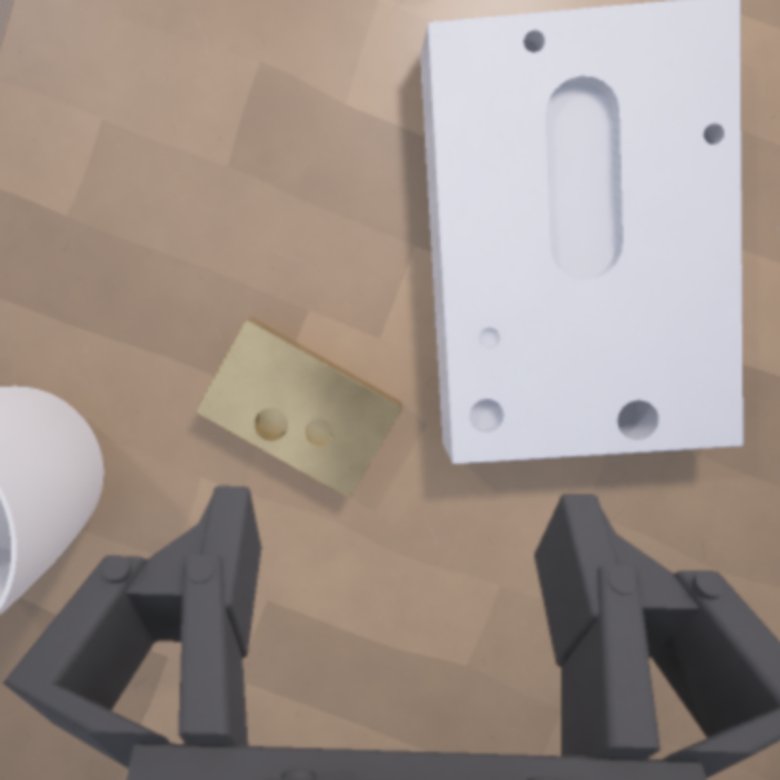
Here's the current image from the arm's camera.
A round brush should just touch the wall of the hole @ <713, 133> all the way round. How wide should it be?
Roughly 1.0 centimeters
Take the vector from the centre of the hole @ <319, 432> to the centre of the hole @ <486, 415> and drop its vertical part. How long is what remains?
Roughly 8.5 centimeters
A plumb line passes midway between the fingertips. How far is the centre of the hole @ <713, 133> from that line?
Roughly 19.6 centimeters
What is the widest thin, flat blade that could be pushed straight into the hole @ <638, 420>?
Roughly 2.0 centimeters
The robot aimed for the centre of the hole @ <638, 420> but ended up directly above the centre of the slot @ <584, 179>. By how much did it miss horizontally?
Roughly 11.9 centimeters
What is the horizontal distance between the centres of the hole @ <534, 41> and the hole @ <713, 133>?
Roughly 9.4 centimeters
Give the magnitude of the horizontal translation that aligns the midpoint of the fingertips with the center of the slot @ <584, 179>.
Roughly 13.8 centimeters
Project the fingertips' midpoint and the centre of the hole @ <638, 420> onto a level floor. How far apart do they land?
Roughly 12.8 centimeters
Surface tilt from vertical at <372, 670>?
Roughly 90 deg
